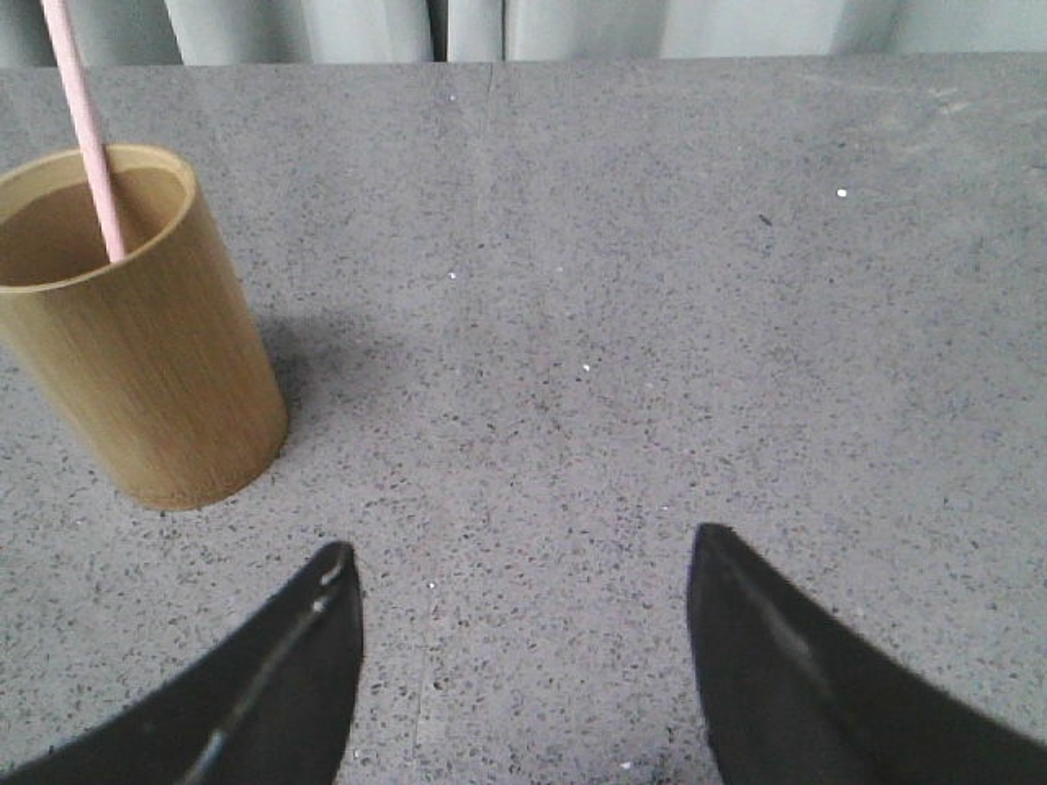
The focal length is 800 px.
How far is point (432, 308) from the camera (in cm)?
42.0
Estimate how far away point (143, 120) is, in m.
0.549
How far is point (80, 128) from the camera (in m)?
0.287
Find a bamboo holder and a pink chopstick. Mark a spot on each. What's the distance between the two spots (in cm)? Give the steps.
Bamboo holder: at (143, 347), depth ≈ 27.2 cm
Pink chopstick: at (85, 121), depth ≈ 28.7 cm
Difference in the image plane ≈ 8.4 cm
Depth difference = 28.7 − 27.2 = 1.5 cm
Distance = √(difference in the image plane² + depth difference²) = √(8.4² + 1.5²) = 8.5 cm
